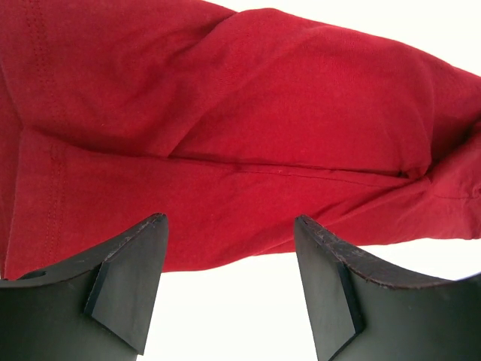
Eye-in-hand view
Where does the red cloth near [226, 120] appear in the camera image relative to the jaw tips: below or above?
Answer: Above.
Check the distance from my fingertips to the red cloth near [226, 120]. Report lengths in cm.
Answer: Around 11 cm.
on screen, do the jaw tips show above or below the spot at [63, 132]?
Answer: Below.
